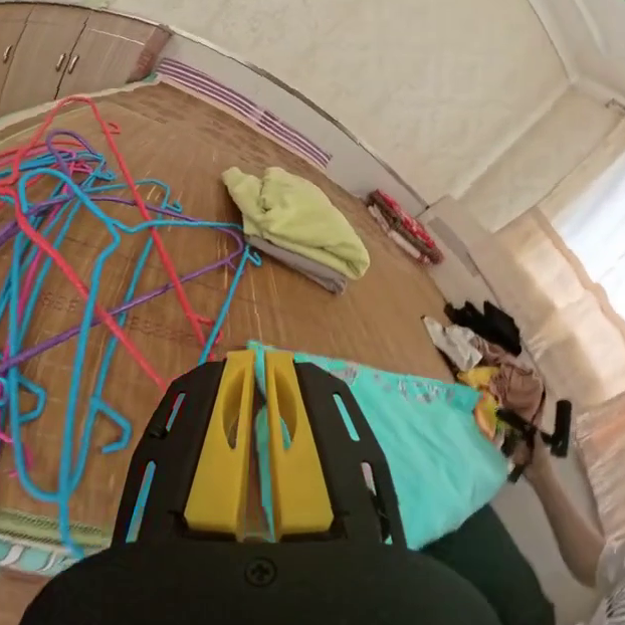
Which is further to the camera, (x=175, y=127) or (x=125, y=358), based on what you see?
(x=175, y=127)

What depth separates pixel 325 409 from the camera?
89mm

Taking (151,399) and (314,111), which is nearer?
(151,399)

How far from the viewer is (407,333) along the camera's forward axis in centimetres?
76.1

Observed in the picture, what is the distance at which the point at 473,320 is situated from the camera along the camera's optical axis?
1.429 m

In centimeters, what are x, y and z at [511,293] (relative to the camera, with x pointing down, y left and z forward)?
(-16.2, -133.5, 166.6)

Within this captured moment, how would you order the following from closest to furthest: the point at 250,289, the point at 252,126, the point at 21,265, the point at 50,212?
the point at 21,265 → the point at 50,212 → the point at 250,289 → the point at 252,126

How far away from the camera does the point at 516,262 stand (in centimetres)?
172.5

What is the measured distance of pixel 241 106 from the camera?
4.921ft

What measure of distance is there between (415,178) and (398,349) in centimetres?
203.7

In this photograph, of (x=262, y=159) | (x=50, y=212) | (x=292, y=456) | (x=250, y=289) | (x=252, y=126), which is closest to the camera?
(x=292, y=456)

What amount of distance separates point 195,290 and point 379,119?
208.5 centimetres

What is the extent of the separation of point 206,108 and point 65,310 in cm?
160.1

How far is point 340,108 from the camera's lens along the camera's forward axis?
1.679m

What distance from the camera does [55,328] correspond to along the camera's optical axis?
16.9cm

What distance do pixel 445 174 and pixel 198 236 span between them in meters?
2.439

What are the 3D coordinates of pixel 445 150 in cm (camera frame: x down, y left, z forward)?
(-131.8, -109.8, 200.3)

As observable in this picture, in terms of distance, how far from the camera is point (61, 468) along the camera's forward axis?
11.4 centimetres

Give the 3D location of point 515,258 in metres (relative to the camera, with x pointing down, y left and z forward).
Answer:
(-0.414, -1.437, 1.735)

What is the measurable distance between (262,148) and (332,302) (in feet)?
3.697

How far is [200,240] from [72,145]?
0.996 ft

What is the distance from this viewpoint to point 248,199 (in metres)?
0.465

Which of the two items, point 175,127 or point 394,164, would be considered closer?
point 175,127
